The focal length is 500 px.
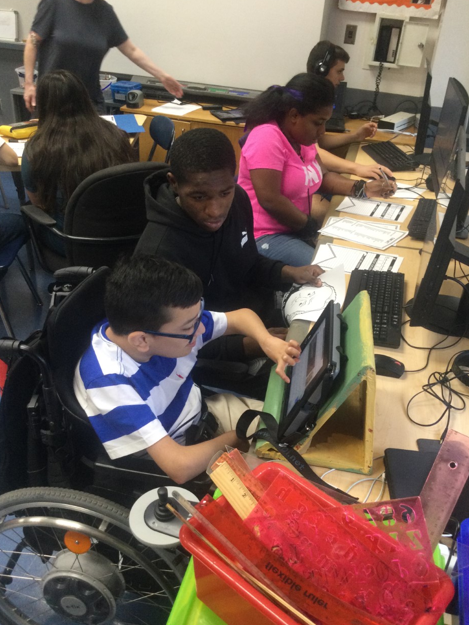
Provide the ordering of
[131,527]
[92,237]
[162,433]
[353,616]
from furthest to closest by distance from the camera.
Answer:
[92,237] > [162,433] > [131,527] > [353,616]

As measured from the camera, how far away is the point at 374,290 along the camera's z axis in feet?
5.05

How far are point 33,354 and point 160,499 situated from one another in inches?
14.4

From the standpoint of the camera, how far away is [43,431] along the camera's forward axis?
1.04 m

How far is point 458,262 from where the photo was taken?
1764 millimetres

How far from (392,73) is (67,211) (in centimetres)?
278

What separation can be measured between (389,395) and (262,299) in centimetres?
72

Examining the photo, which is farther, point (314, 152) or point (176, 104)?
point (176, 104)

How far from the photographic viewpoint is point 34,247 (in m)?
2.43

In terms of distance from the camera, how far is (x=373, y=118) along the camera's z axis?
344 cm

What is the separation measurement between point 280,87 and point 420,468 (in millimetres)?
1535

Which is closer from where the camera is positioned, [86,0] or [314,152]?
[314,152]

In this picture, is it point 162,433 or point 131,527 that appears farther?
point 162,433

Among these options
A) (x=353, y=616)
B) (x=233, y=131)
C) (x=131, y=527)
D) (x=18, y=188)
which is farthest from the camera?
(x=233, y=131)

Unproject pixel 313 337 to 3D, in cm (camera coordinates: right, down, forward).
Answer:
(17, 6, 111)

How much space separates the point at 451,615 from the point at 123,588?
74cm

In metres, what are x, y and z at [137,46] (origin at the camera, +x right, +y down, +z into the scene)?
(-0.74, -2.03, 3.80)

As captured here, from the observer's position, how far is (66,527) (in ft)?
3.36

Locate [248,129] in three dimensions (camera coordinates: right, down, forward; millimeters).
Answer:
(59, -751, 2053)

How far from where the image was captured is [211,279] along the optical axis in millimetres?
1578

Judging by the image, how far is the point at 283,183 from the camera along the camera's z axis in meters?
2.05

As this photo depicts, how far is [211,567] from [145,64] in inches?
128

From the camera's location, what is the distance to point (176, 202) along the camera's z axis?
1415 mm
